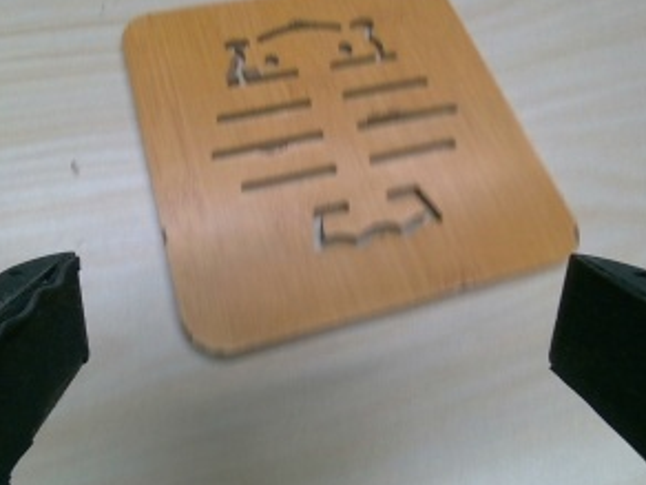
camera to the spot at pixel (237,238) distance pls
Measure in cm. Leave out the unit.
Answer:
15.9
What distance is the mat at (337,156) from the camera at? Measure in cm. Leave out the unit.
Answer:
17.8
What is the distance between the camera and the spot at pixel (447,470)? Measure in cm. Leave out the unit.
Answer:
14.4
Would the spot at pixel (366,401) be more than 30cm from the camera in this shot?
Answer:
nope
